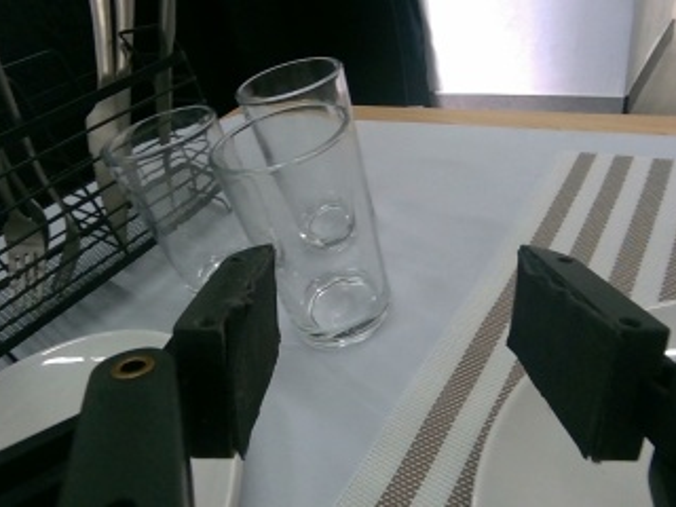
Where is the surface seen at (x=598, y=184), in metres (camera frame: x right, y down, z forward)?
(0.166, -0.044, 0.285)

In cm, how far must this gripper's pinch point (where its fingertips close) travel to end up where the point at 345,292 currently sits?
10.9

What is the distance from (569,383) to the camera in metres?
0.079

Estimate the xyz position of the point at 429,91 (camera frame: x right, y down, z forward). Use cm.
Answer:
(40.0, -70.1, 197.1)

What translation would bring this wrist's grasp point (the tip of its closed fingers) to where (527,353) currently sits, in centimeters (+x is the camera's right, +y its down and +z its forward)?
(2.6, 1.4, -1.9)

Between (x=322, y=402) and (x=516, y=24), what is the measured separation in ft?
5.781

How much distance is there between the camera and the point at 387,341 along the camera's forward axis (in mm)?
235

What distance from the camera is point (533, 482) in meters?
0.165

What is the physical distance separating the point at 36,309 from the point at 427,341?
0.803ft

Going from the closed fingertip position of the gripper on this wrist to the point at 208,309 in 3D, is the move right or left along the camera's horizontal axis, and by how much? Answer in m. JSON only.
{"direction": "left", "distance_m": 0.034}

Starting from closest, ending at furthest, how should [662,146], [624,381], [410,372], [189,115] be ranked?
[624,381] < [410,372] < [189,115] < [662,146]

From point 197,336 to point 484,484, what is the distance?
5.29 inches

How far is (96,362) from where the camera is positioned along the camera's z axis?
0.265 meters

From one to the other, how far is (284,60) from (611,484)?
157.5cm

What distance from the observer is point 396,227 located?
1.013 feet

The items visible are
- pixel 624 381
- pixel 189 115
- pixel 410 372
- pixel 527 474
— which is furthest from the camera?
pixel 189 115

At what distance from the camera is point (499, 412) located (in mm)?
175

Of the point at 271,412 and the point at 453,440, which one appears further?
the point at 271,412

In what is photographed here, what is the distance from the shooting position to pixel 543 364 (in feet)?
0.285

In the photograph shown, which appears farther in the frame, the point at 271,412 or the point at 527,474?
the point at 271,412

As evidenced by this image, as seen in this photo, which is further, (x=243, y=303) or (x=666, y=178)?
(x=666, y=178)

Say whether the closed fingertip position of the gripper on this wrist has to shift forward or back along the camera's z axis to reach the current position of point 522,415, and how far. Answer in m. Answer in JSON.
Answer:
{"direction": "forward", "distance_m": 0.066}

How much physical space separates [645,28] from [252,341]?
6.485ft

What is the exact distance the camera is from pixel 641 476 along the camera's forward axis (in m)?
0.156

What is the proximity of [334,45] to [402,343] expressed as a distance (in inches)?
54.90

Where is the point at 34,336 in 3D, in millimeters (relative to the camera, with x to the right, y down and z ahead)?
(-207, 57, 320)

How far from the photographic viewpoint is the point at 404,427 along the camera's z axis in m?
0.196
